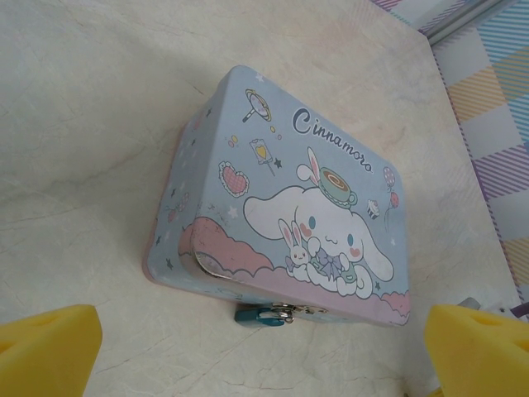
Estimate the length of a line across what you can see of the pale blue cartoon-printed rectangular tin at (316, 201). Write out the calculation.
Actual size ≈ 18.2 cm
Edge pixels: (171, 168), (404, 222)
Apparent size = √((404 - 171)² + (222 - 168)²) = 239 px
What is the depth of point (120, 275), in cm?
19.1
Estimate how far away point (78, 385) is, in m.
0.084
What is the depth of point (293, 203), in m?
0.188
